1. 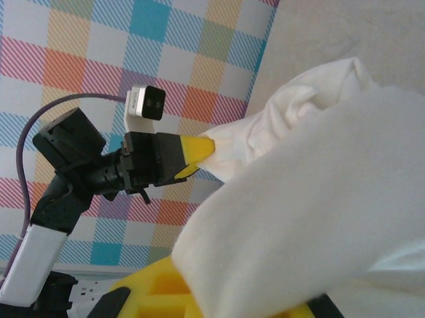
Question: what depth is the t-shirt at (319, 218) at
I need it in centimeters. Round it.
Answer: 8 cm

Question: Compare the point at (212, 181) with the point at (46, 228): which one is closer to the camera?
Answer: the point at (46, 228)

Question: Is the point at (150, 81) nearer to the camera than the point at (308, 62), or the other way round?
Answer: the point at (308, 62)

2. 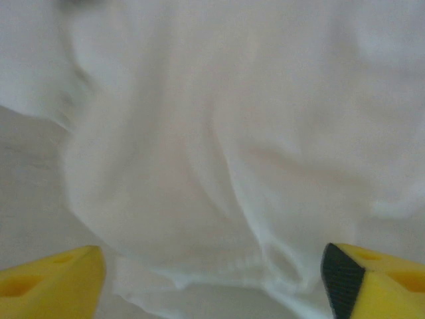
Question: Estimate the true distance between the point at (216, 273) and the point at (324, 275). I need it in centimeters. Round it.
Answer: 7 cm

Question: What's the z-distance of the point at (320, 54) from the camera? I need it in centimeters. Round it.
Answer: 16 cm

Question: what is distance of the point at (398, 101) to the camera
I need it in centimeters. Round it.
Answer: 14 cm

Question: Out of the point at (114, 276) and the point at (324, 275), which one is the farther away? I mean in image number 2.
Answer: the point at (114, 276)

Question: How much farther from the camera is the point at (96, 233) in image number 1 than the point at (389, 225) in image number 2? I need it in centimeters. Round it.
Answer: 65 cm

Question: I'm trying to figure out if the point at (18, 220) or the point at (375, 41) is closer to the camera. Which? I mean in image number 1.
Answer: the point at (375, 41)

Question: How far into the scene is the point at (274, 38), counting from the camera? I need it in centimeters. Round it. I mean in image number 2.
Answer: 17 cm

